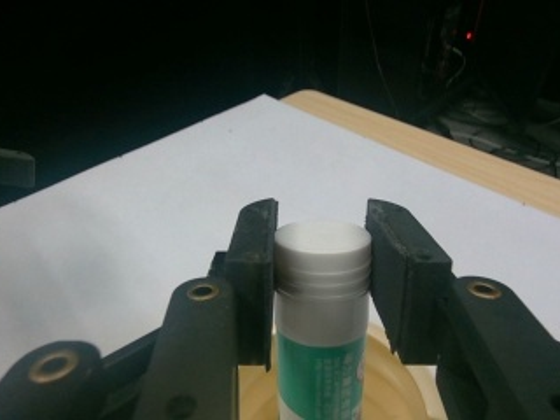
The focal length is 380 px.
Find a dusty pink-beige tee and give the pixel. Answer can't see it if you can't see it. can't see it
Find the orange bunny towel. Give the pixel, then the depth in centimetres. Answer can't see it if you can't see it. can't see it
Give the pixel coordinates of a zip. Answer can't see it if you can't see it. can't see it
Find a glue stick. Give the pixel, then the depth in centimetres. Answer can't see it if you can't see it. 321,289, 8.4 centimeters
Where along the depth axis is the spot at pixel 322,112, counting from the camera in centimetres? Tell me briefly. About 58.4 centimeters.
